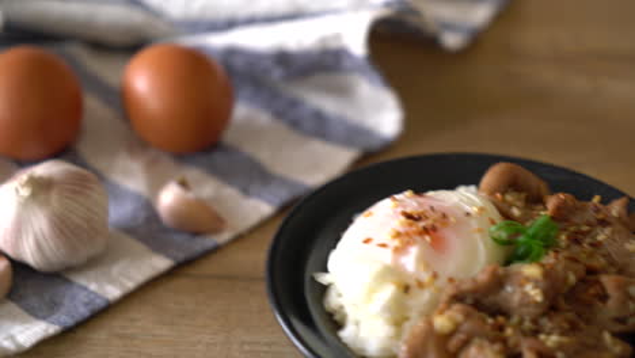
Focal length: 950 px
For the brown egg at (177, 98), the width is 0.043m.
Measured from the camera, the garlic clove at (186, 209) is 0.358m away.
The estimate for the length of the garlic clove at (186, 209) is 0.027m.
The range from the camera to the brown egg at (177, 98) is 0.386m.
